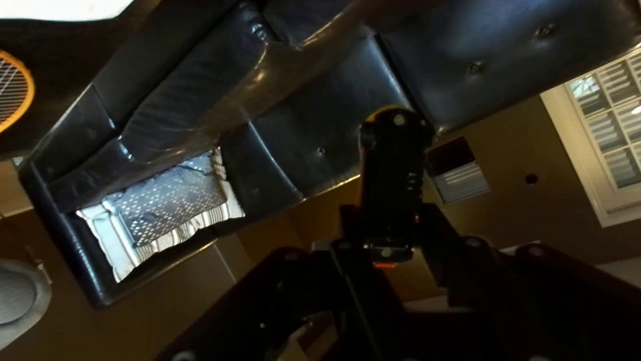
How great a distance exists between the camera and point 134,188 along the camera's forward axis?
1336mm

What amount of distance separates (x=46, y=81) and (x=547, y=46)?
108.0 cm

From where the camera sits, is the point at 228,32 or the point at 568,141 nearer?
the point at 228,32

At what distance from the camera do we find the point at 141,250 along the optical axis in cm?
142.8

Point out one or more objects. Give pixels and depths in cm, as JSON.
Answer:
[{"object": "black leather sofa", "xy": [320, 125], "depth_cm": 128.7}]

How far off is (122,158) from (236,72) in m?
0.52

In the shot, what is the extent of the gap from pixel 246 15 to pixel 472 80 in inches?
27.47

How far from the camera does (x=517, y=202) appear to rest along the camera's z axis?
10.341 ft

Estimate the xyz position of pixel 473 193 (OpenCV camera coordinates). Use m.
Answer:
(1.351, 0.097, 3.307)

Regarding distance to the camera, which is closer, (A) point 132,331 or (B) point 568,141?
(A) point 132,331

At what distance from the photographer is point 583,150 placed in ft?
9.41

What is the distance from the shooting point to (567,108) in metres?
2.79

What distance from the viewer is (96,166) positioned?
3.674 feet

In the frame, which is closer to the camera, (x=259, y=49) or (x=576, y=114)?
(x=259, y=49)

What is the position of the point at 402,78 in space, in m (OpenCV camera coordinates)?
(0.245, -0.323, 1.138)

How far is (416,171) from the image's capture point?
0.17m

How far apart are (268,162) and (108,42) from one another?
1069 millimetres

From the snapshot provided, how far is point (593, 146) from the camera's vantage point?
285.5 cm
